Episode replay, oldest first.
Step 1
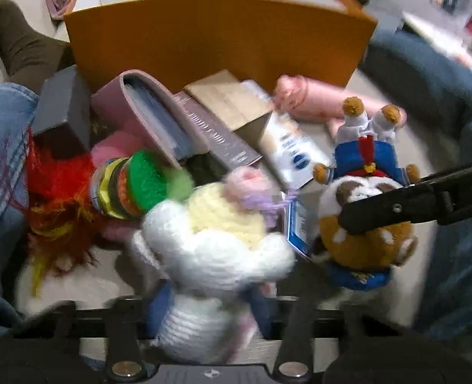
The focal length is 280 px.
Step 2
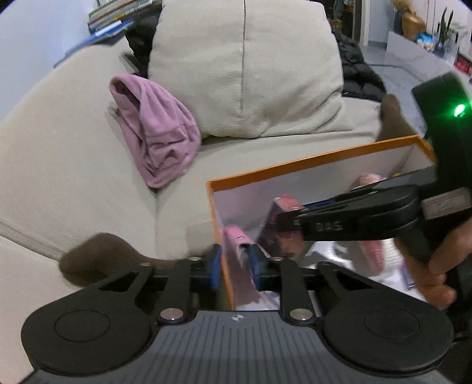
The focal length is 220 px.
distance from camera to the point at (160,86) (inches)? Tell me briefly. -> I'd say 13.5 in.
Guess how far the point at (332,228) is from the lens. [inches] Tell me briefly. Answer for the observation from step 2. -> Its depth is about 5.1 in.
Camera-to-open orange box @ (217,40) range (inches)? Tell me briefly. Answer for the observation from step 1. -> It's about 9.5 in away.
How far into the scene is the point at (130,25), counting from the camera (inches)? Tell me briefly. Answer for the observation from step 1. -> Depth: 8.2 in.
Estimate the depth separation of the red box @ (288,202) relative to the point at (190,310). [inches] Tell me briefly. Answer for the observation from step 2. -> About 6.3 in further away.
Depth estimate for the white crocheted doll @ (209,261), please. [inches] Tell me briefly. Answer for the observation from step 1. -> The camera is 4.8 in from the white crocheted doll @ (209,261).
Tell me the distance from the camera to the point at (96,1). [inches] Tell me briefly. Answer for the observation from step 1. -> About 10.6 in from the camera.
